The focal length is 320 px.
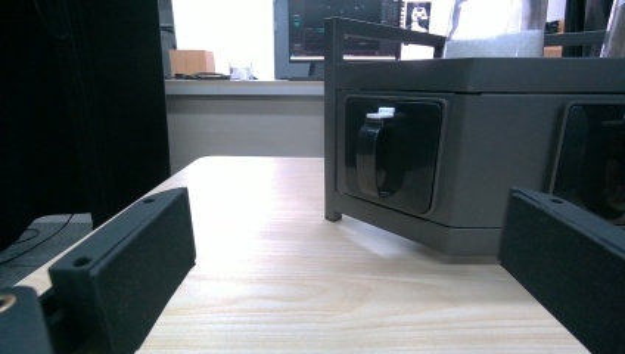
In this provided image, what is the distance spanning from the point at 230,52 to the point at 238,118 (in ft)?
8.81

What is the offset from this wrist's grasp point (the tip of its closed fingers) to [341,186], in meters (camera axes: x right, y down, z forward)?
(0.011, -0.001, 0.121)

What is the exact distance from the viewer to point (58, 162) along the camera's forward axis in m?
1.32

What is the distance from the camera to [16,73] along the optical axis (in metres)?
1.17

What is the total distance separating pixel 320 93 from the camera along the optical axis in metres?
1.58

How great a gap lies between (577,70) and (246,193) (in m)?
0.26

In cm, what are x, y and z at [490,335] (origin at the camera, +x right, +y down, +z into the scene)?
(7.8, 6.9, 14.0)

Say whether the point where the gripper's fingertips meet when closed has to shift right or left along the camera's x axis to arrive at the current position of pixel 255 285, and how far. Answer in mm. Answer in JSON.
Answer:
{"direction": "left", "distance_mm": 40}

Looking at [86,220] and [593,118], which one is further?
[86,220]

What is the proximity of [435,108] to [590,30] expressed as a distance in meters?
1.56

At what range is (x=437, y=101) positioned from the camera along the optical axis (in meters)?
0.17

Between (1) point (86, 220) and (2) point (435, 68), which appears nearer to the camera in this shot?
(2) point (435, 68)

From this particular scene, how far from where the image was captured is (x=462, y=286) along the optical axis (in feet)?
0.57

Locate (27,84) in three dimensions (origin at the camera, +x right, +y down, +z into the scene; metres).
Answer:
(-1.077, -0.352, 1.201)

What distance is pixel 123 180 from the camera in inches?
54.85

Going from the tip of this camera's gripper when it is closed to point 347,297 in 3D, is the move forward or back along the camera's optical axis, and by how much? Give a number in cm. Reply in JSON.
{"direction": "forward", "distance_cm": 5.1}

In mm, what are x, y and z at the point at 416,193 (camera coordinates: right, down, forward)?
(61, 9, 190)

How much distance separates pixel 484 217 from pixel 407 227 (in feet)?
0.15

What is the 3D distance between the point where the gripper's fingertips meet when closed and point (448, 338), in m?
0.08

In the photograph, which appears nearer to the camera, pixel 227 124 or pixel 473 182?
pixel 473 182

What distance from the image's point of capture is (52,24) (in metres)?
1.17

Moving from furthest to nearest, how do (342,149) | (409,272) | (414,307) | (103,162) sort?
(103,162)
(342,149)
(409,272)
(414,307)

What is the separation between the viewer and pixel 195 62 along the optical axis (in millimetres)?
3851

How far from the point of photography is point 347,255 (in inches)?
8.02

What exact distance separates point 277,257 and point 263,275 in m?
0.02

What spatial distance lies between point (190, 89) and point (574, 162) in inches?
64.96

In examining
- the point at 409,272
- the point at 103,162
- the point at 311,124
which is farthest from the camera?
the point at 311,124
